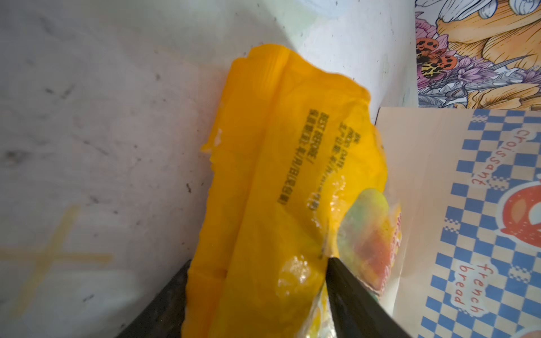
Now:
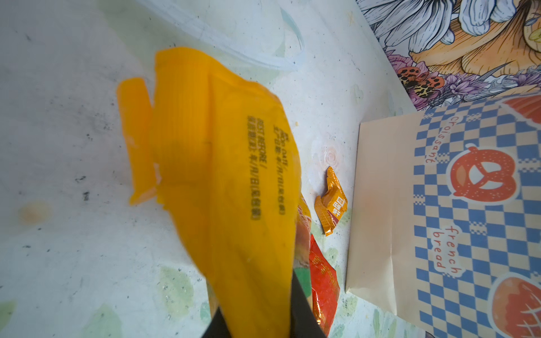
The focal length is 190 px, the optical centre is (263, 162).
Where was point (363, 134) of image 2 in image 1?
[382, 122]
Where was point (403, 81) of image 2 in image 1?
[417, 55]
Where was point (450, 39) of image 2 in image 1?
[490, 12]
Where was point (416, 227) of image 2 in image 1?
[439, 255]
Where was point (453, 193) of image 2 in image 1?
[500, 229]
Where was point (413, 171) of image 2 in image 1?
[451, 190]
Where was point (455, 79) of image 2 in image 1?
[468, 63]
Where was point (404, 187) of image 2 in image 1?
[434, 206]
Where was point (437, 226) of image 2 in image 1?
[467, 260]
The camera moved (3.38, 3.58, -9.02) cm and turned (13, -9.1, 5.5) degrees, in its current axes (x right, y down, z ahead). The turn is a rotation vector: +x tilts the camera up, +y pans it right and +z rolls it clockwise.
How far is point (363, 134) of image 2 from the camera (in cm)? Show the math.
Match in image 1: (382, 122)
Lens distortion: small
With the camera's turn undone = (382, 122) rotated by (-13, 9.1, -5.5) degrees = (421, 150)
Disparity in x = 421 - 363 = 58 px
Pixels from centre = 421 - 263 = 158 px
Depth = (focal length * move right - pixels from centre * move ahead) / disparity = (190 * 3.38 - 158 * (-9.02)) / 58 = (642.2 - (-1425.16)) / 58 = 2067.36 / 58 = 35.6 cm
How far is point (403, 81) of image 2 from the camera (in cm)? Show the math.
Match in image 1: (417, 55)
Lens distortion: small, but non-square pixels can throw off triangulation
Depth ~ 57.2 cm
